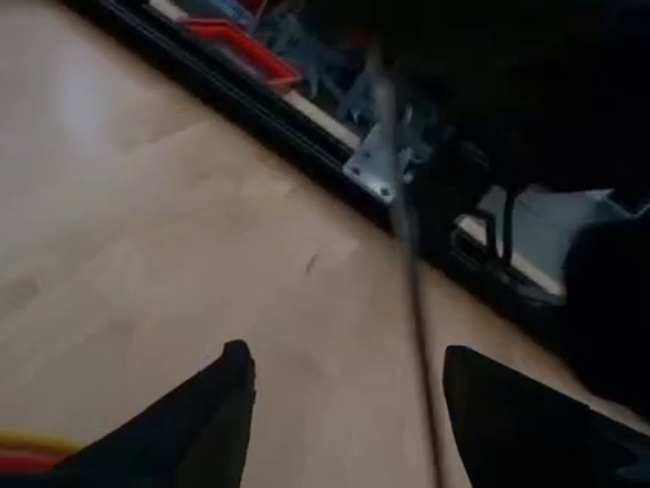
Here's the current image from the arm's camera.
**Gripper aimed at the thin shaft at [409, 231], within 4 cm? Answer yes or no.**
No.

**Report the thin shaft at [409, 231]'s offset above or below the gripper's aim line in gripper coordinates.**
2.0 in down.

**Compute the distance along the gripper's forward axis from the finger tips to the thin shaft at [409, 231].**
12.3 in.

